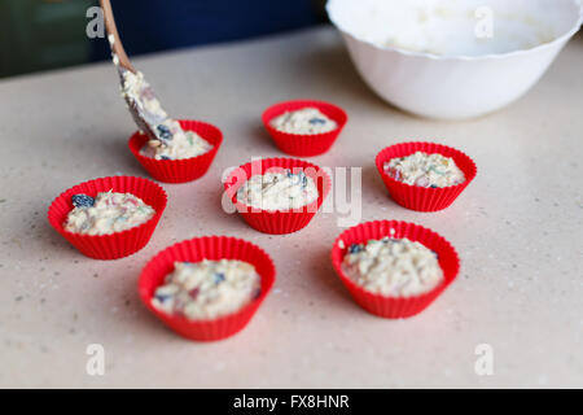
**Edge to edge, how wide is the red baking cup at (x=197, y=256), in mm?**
72mm.

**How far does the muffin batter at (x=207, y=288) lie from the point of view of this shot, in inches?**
16.5in.

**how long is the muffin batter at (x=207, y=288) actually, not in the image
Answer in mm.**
55mm.

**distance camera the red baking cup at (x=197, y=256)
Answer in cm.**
45.4cm.

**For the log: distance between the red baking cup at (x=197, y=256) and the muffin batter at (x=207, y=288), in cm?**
3.8cm.

